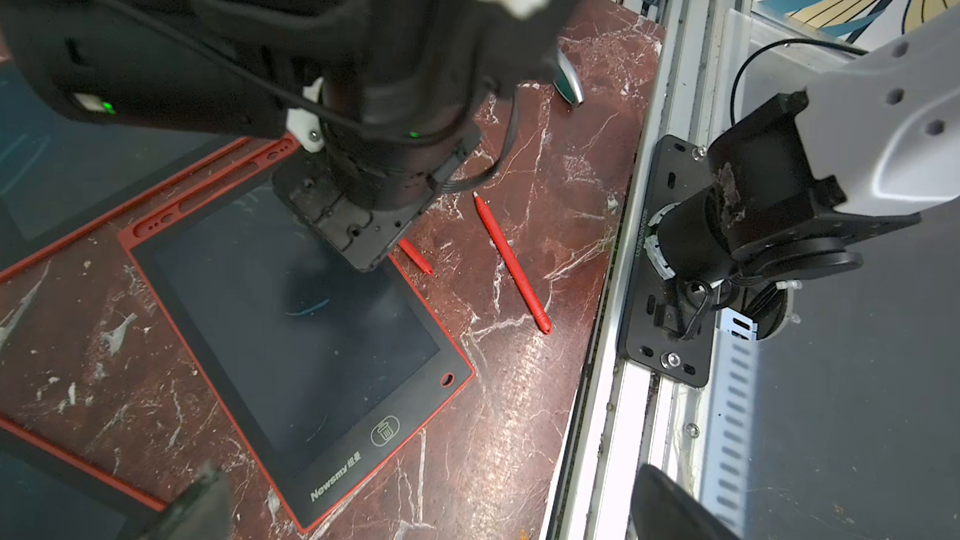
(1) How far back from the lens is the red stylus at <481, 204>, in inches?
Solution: That's 13.0 in.
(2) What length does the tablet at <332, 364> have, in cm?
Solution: My estimate is 22.6 cm.
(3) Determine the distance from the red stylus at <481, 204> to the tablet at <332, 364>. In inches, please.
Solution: Best guess: 6.3 in.
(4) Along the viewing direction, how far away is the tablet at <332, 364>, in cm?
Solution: The tablet at <332, 364> sits about 27.8 cm away.
